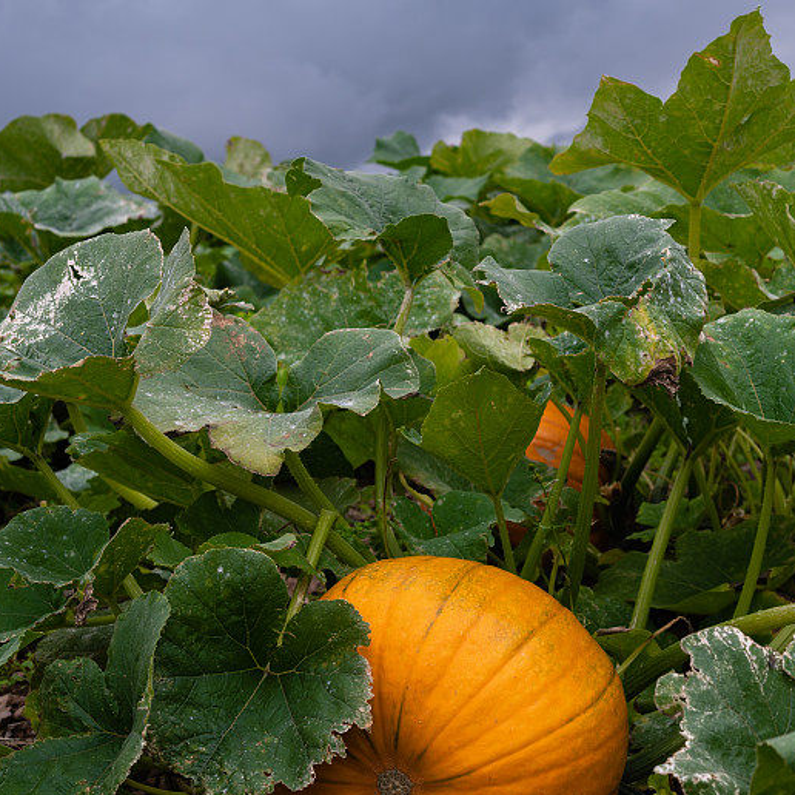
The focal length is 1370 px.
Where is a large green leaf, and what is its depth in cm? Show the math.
Location: (270, 402)
Edge pixels: (140, 409), (415, 368)
Apparent span = sqrt((415 - 140)^2 + (409 - 368)^2) = 278 px
Physical span ≈ 30.5 cm
Distance = focal length * physical span / apparent span = 1370 * 30.5 / 278 = 150.3 cm
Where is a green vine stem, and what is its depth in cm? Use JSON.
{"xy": [783, 620], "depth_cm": 146.3}
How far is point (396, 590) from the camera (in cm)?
146.2
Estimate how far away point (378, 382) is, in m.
1.47
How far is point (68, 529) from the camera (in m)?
1.52
